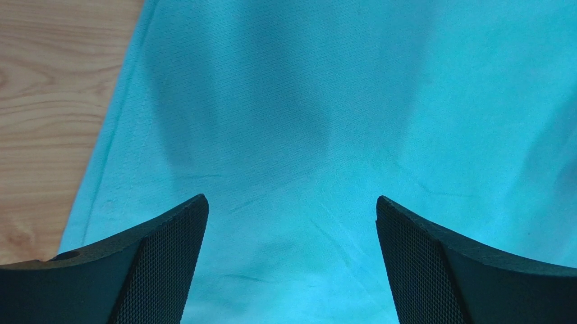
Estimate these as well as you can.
Right now, the cloth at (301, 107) is 5.6 centimeters from the gripper tips.
